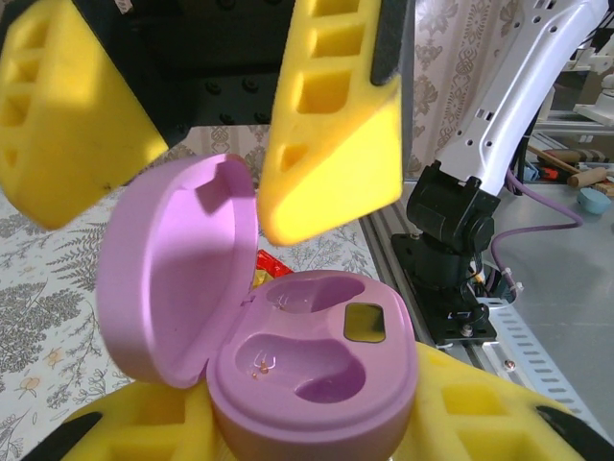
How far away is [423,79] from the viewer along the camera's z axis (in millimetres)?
644

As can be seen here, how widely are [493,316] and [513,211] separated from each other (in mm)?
289

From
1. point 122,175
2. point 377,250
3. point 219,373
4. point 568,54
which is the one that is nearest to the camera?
point 219,373

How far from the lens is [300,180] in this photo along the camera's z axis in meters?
0.071

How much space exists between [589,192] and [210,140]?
0.686 m

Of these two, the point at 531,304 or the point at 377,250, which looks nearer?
the point at 531,304

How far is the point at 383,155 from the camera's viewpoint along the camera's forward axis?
0.257ft

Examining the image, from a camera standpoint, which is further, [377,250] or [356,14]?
[377,250]

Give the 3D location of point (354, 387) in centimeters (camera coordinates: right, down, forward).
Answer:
(0.8, 2.8, 6.7)

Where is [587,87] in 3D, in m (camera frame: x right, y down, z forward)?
(0.869, -0.448, 1.158)

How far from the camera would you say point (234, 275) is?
0.101 metres

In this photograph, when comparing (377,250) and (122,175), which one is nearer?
(122,175)

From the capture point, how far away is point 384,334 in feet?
0.243

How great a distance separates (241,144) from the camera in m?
0.680

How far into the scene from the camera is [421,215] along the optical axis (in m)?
0.405

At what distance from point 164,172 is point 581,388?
17.67 inches

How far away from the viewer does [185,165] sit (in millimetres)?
67

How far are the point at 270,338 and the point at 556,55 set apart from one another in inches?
15.65

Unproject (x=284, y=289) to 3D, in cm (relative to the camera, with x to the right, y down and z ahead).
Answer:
(-0.7, 1.5, 9.6)

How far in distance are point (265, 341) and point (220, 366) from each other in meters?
0.012

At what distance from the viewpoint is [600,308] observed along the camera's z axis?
1.495 ft

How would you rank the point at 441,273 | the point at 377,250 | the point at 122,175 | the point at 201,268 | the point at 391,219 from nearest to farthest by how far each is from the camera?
the point at 201,268 < the point at 122,175 < the point at 441,273 < the point at 377,250 < the point at 391,219

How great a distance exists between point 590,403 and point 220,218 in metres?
0.419
